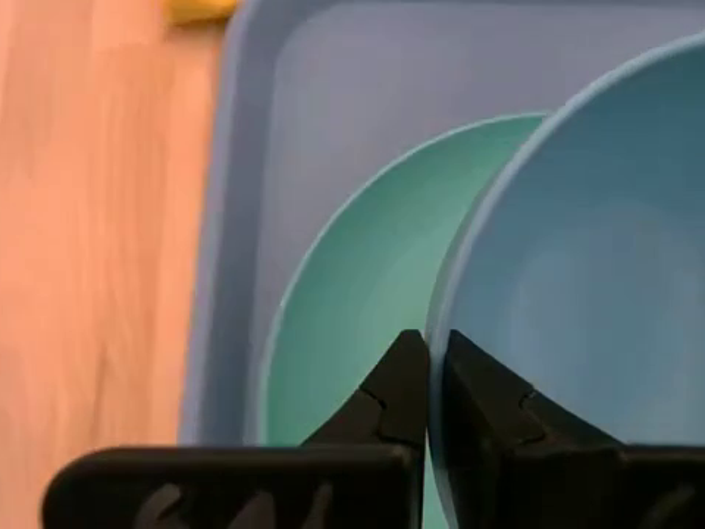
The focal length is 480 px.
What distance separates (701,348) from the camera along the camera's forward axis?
0.423 feet

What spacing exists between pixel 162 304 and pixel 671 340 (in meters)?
0.206

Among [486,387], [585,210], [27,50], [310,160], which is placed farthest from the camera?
[27,50]

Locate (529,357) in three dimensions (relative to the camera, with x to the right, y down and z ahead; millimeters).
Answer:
(46, 24, 121)

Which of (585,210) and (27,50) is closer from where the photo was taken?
(585,210)

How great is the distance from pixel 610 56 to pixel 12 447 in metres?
0.347

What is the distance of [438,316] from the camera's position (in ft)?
0.299

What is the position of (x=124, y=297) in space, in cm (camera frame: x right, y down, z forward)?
(-10.8, 1.6, 23.0)

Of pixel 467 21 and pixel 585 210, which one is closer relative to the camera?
pixel 585 210

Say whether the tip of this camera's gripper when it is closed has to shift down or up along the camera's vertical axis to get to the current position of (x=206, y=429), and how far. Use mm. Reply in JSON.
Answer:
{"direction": "down", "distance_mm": 51}

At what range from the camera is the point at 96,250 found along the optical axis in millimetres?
237

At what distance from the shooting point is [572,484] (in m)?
0.041

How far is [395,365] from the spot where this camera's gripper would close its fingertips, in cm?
2.7

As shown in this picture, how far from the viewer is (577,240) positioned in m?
0.120

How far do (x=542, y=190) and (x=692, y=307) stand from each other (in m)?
0.062

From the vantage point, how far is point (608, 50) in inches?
9.54

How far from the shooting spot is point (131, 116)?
0.252 m

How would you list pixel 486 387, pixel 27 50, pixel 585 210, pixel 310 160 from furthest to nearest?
pixel 27 50 > pixel 310 160 > pixel 585 210 > pixel 486 387

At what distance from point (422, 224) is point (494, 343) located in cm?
10.9

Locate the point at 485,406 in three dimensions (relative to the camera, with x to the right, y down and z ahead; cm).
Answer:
(1.9, 2.1, 6.8)

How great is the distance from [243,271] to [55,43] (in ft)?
0.561

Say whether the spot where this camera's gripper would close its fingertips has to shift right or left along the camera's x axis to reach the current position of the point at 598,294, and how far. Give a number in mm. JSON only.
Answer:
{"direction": "right", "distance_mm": 50}

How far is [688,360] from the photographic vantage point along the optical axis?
129mm

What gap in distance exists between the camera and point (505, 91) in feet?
0.785

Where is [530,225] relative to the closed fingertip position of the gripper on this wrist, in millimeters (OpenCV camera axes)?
(27, -29, 6)

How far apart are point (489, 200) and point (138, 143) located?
215mm
